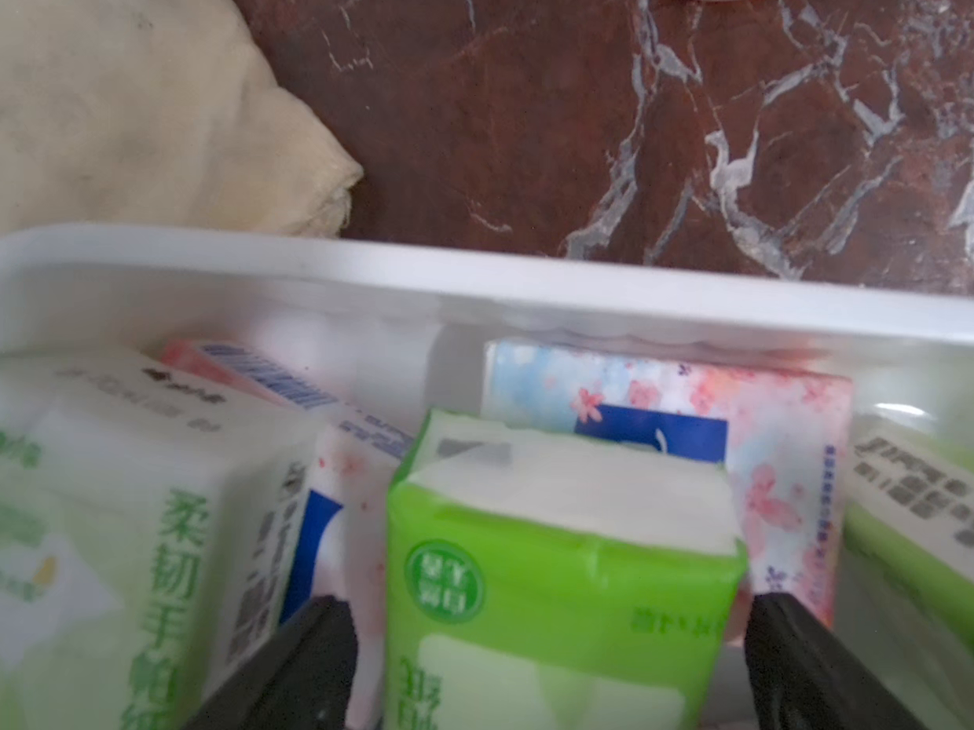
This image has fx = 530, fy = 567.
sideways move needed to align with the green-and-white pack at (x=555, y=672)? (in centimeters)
0.1 to the right
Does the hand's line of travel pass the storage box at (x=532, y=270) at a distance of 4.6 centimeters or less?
nope
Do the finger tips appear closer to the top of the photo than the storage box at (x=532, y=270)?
nope
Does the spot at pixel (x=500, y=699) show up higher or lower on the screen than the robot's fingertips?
lower
